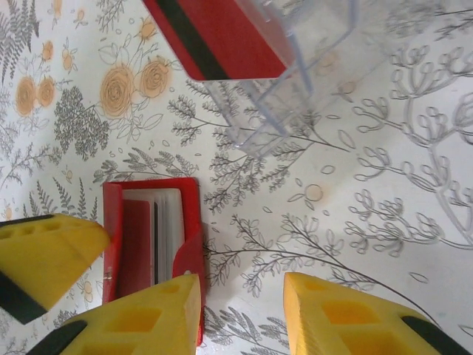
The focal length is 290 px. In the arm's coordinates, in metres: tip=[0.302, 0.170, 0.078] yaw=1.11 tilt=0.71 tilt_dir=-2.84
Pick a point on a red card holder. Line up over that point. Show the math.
Red card holder: pixel (188, 262)
Where the gripper would land: (305, 250)
Gap right in the picture ≈ -0.061 m
Gap up in the picture ≈ -0.007 m
Picture right, in the arm's axes = (cos(yaw), sin(yaw)) = (cos(1.11), sin(1.11)) = (0.445, 0.896)
Picture up, in the arm's axes = (-sin(yaw), cos(yaw)) = (-0.896, 0.445)
Move = gap right · picture right + gap up · picture up = -0.061 · (0.445, 0.896) + (-0.007) · (-0.896, 0.445) = (-0.021, -0.058) m
New position = tip + move = (0.302, 0.170) + (-0.021, -0.058) = (0.281, 0.112) m
Distance to move = √((-0.021)² + (-0.058)²) = 0.062 m
Lined up before moving (within 0.02 m)? 0.062 ≥ 0.02, so no
